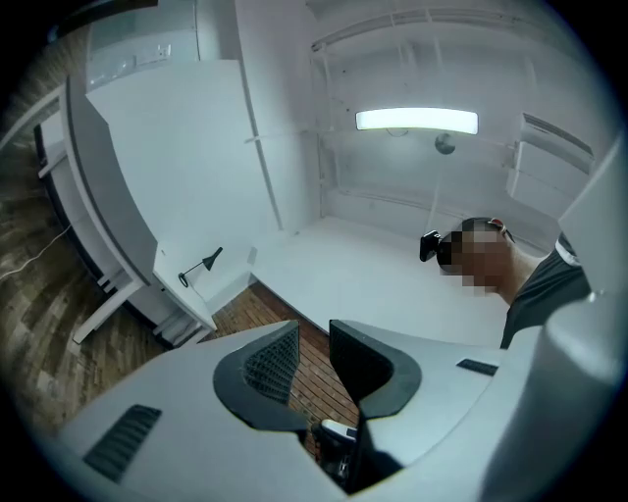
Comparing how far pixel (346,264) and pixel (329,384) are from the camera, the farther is pixel (346,264).
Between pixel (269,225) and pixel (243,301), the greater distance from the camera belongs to pixel (269,225).
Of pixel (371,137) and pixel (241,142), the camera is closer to pixel (241,142).
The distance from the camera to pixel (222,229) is 138 cm.
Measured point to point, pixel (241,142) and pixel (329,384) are 219 cm apart.
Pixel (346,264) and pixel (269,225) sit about 105 cm from each other.
